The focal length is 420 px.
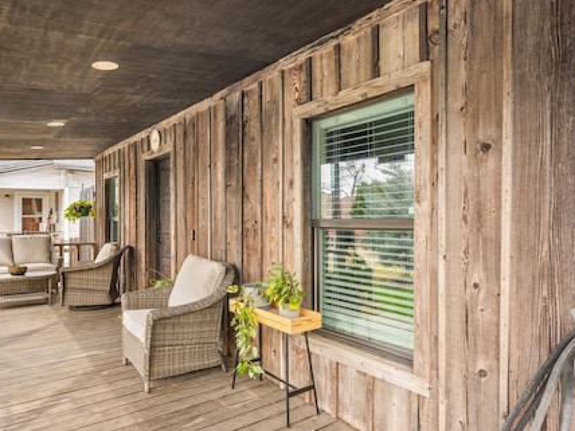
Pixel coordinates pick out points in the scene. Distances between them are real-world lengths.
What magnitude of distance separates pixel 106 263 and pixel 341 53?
4.23m

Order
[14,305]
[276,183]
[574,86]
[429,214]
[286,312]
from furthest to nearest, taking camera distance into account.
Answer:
1. [14,305]
2. [276,183]
3. [286,312]
4. [429,214]
5. [574,86]

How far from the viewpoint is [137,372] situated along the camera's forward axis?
3.29 meters

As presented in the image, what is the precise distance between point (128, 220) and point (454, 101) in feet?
17.0

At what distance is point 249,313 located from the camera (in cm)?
286

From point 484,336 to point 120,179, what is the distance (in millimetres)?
5840

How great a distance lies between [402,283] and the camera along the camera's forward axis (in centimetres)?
236

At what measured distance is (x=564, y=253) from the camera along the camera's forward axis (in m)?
1.66

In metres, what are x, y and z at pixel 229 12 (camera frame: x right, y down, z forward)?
(-0.32, -1.10, 2.33)

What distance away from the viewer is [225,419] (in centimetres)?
255

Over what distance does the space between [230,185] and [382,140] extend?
1624 millimetres

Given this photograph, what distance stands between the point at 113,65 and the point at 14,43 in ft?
2.13

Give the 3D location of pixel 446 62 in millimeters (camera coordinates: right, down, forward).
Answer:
(752, -723, 2076)

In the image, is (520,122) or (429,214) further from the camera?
(429,214)

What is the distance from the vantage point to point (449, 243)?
2.03 metres

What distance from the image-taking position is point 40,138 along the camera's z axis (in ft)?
20.2

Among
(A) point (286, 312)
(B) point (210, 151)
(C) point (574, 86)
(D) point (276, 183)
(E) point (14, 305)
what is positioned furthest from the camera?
(E) point (14, 305)

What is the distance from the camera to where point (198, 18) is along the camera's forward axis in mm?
2390

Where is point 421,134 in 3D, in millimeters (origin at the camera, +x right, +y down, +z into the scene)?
(661, -397, 2150)

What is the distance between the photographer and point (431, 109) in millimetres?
2115

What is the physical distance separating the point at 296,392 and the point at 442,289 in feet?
3.72

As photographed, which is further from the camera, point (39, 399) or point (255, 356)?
point (255, 356)
